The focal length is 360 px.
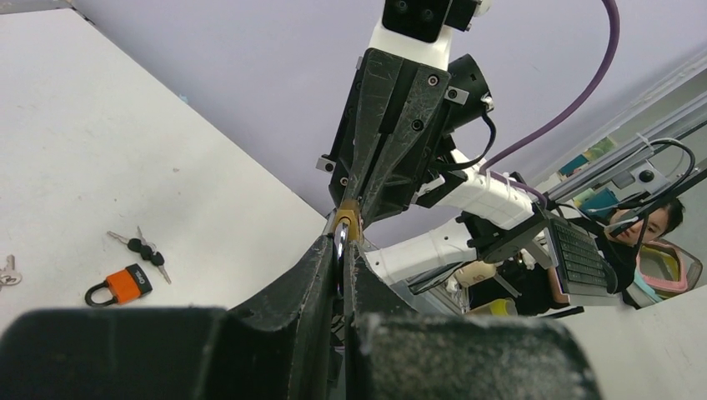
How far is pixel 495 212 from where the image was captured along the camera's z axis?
1.593 feet

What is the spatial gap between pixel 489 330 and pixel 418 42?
244 mm

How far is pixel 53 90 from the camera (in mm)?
597

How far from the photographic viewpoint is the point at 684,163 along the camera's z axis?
0.632 metres

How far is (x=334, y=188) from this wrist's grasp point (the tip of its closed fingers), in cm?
11.2

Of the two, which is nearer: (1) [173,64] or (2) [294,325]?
(2) [294,325]

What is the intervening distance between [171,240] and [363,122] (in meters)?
0.481

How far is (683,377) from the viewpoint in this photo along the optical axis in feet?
6.035

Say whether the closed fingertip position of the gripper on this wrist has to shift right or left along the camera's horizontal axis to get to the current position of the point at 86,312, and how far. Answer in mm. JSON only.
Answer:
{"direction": "left", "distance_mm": 20}

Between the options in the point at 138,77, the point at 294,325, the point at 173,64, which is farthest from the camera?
the point at 173,64

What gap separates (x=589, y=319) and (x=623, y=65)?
2253 mm

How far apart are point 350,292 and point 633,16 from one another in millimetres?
830

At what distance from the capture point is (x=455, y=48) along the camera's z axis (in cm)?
71.2

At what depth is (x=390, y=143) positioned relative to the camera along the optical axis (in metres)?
0.221

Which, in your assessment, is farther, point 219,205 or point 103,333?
point 219,205

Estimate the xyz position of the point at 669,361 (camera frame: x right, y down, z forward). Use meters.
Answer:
(1.714, 0.845, 1.923)

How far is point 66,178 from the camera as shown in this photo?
1.731 ft

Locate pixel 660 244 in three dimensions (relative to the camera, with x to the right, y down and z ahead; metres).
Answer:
(2.111, 0.274, 2.434)

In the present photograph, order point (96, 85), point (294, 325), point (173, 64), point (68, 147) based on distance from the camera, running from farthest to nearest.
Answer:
point (173, 64), point (96, 85), point (68, 147), point (294, 325)

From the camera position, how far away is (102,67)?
0.697m

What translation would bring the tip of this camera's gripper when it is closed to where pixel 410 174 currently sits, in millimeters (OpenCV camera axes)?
(46, -37, 100)

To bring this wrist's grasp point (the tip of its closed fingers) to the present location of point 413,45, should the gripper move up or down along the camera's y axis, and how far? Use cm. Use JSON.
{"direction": "up", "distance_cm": 12.4}

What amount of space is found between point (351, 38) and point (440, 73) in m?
0.552

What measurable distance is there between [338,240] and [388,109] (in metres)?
0.115

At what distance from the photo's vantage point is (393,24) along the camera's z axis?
242 millimetres

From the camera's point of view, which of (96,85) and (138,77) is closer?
(96,85)

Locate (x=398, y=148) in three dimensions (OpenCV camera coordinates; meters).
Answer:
(0.029, -0.034, 0.223)
